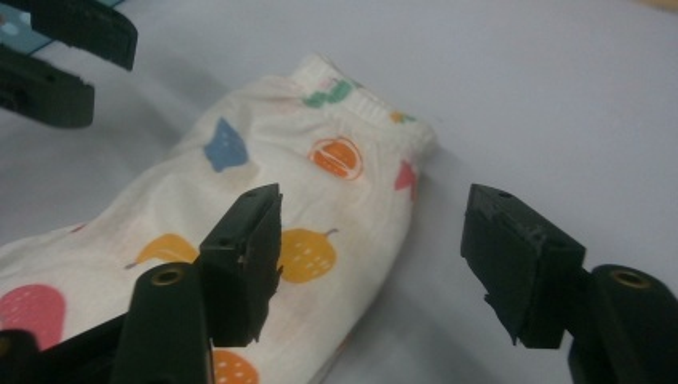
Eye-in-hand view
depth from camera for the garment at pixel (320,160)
17.6 centimetres.
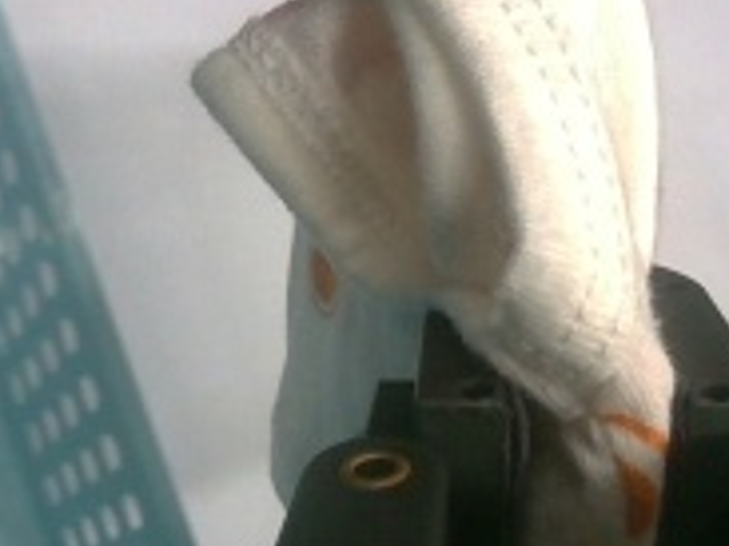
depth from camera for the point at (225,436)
30.6 centimetres.
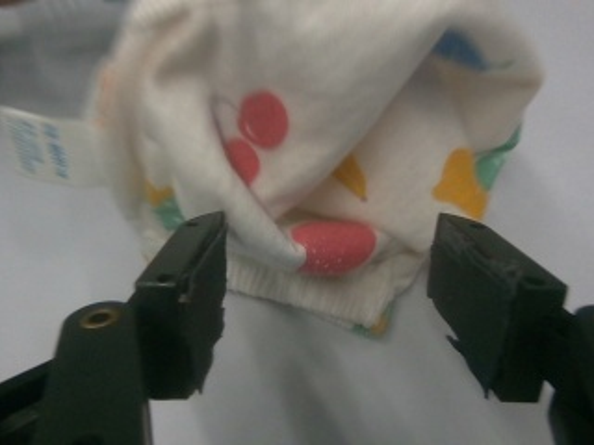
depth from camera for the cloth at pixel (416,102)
12.7 centimetres.
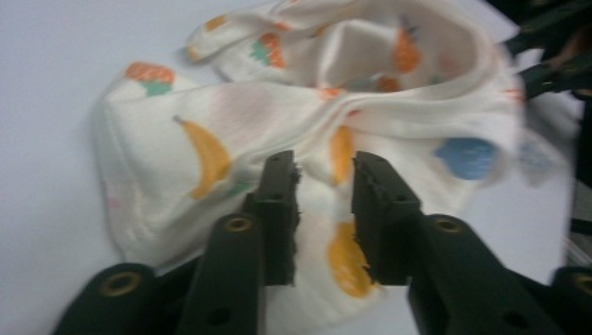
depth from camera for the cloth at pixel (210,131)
13.2 centimetres.
